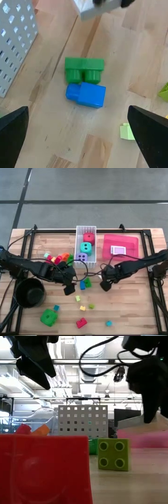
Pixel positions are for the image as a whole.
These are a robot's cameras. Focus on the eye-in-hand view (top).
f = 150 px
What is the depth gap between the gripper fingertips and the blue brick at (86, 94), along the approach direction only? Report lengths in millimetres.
It's 113 mm.
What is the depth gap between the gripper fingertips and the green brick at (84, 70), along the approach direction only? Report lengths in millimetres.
It's 141 mm.
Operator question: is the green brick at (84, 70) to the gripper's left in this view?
nope
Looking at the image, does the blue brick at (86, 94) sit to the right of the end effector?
yep
